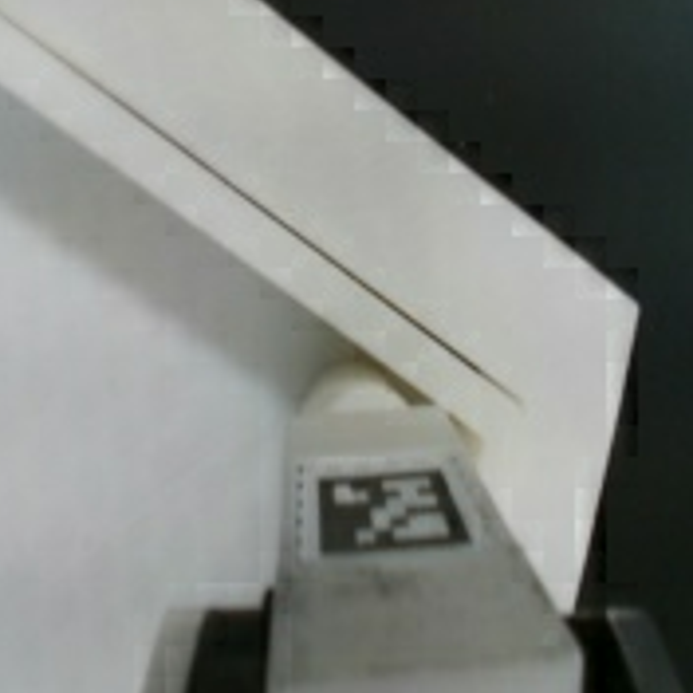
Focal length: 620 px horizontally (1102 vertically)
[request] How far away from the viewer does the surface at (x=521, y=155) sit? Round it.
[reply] Roughly 16 centimeters
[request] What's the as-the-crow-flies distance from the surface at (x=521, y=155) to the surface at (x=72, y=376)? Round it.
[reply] Roughly 11 centimeters
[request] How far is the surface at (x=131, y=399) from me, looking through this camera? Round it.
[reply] Roughly 15 centimeters
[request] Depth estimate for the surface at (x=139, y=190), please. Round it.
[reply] Roughly 15 centimeters
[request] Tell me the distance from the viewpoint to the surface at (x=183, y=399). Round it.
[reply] Roughly 15 centimeters
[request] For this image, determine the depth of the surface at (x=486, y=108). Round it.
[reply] Roughly 16 centimeters
